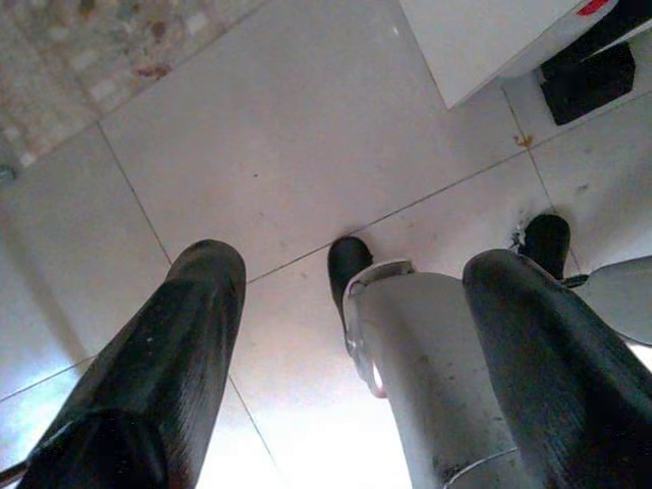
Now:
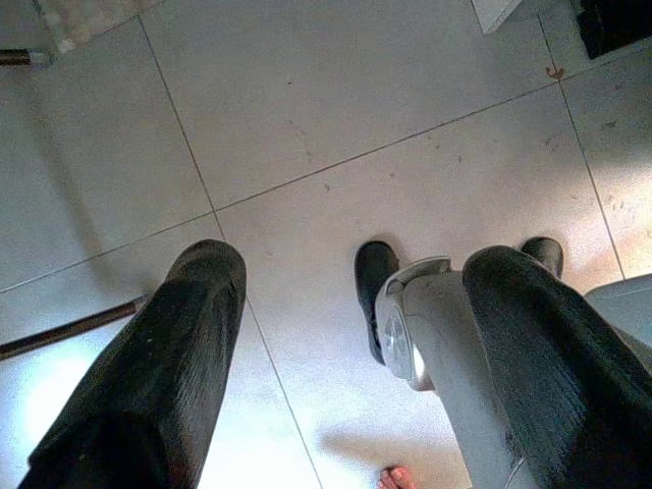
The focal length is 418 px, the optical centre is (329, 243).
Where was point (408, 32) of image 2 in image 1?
[370, 113]
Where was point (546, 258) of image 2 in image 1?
hidden
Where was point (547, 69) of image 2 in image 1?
[515, 138]
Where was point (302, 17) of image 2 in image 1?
[261, 108]
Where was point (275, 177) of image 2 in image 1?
[251, 270]
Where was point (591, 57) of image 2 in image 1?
[558, 124]
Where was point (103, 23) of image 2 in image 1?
[62, 133]
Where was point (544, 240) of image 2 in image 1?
hidden
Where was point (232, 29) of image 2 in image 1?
[192, 126]
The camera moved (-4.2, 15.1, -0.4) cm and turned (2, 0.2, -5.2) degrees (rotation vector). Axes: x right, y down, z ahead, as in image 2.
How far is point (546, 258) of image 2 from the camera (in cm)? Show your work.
Same point in image 1: hidden, so can't triangulate
Depth by eye ≈ 60.9 cm
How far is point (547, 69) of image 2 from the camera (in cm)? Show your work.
Same point in image 1: (515, 138)
Lens distortion: small
Without the rotation = (515, 138) rotated by (-2, -0.2, 5.2) degrees = (520, 171)
Parallax in y = 171 − 69 = 102 px
Pixels from centre = 171 − 243 = -72 px
Depth = (focal length × move down − pixels from centre × move ahead) ÷ parallax = (418 × 15.1 − (-72) × (-0.4)) ÷ 102 = (6311.8 − 28.8) ÷ 102 = 6283 ÷ 102 = 61.6 cm
